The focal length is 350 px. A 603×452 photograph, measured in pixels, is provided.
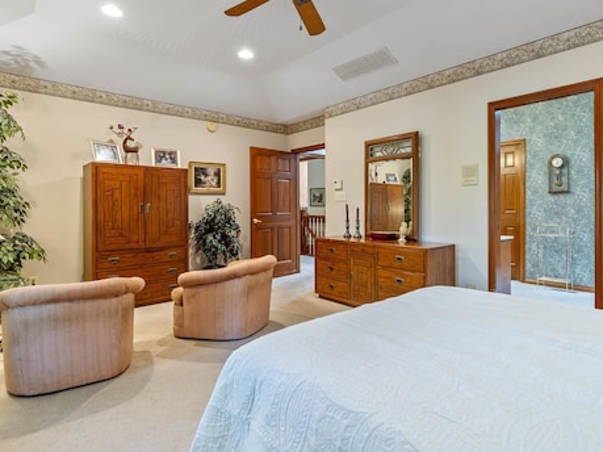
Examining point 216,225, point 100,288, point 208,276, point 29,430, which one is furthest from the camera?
point 216,225

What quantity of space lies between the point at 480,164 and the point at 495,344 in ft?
9.47

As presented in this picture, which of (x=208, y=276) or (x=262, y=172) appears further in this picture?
(x=262, y=172)

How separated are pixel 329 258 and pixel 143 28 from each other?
129 inches

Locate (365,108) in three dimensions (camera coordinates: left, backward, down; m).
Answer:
(-0.89, -4.78, -1.61)

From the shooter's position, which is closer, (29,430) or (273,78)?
(29,430)

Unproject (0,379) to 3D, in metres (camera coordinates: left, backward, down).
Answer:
(2.15, -2.71, 1.10)

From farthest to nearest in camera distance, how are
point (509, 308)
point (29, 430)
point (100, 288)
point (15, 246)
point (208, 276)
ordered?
point (15, 246) > point (208, 276) > point (100, 288) > point (29, 430) > point (509, 308)

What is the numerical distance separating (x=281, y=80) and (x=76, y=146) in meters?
2.79

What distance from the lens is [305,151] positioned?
21.1 ft

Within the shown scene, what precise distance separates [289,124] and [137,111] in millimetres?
2544

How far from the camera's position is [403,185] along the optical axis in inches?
169

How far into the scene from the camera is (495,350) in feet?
3.78

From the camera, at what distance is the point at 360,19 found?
11.6 feet

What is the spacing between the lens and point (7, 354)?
2.39 meters

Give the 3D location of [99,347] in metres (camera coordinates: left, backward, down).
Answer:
(1.38, -2.55, 0.83)

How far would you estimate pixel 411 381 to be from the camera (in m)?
0.95

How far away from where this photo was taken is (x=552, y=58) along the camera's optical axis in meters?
3.08

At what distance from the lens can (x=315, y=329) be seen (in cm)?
137

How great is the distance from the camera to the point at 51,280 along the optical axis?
4443 mm

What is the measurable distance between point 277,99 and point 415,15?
268 cm

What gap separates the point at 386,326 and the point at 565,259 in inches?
194

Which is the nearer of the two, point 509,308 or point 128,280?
point 509,308
